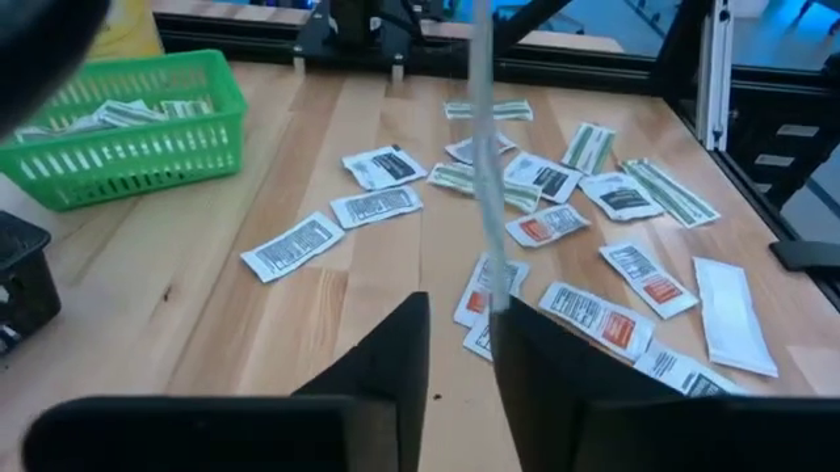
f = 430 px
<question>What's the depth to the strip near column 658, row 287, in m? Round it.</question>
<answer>Approximately 0.28 m</answer>
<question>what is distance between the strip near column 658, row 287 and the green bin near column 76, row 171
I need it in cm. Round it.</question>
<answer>Approximately 38 cm</answer>
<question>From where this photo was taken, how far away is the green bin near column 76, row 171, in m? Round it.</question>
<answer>Approximately 0.27 m</answer>
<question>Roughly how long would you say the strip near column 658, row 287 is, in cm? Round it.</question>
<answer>Approximately 6 cm</answer>
